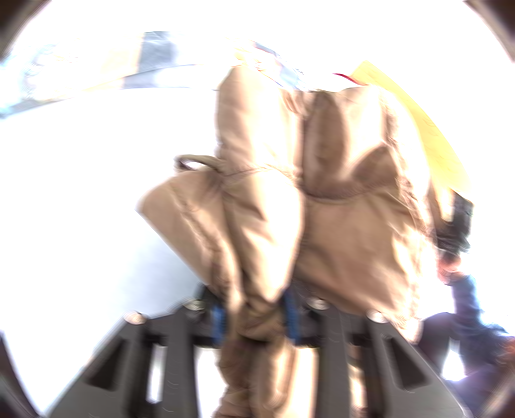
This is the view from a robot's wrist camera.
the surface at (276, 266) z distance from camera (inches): 3.5
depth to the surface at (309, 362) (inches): 3.4
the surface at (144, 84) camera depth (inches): 13.7
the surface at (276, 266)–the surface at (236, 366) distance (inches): 2.5
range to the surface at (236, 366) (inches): 3.4
